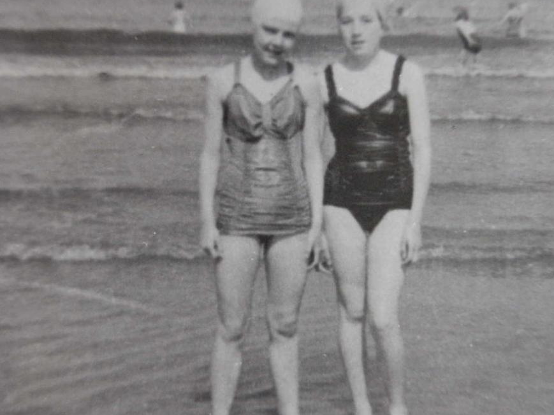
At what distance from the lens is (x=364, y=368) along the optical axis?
2.44m

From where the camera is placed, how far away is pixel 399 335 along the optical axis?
2.09 m

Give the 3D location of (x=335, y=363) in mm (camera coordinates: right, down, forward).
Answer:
(188, 506, 2570)

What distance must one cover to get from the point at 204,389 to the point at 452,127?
3.74m

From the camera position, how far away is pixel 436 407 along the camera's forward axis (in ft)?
7.66

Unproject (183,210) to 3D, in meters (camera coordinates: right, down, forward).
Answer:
(-0.49, 0.02, 4.22)

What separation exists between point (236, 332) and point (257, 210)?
1.08ft

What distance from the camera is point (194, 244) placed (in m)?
3.75

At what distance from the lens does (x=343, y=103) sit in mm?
2002

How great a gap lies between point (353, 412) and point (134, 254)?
158 cm

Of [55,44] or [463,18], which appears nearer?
[463,18]

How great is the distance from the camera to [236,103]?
194 cm

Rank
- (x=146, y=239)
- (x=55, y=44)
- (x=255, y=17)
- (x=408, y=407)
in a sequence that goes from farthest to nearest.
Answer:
(x=55, y=44) > (x=146, y=239) > (x=408, y=407) > (x=255, y=17)

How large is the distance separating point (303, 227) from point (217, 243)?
0.73 ft

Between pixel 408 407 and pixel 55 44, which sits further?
pixel 55 44

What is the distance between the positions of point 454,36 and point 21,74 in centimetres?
283

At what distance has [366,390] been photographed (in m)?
2.25

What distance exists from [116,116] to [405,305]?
118 inches

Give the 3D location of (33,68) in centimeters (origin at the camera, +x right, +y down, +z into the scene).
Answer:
(-165, -95, 540)

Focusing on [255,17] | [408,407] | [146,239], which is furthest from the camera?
[146,239]

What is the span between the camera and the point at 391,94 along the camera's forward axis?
1.98 meters

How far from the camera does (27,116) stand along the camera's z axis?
15.7 feet

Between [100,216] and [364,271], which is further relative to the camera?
[100,216]
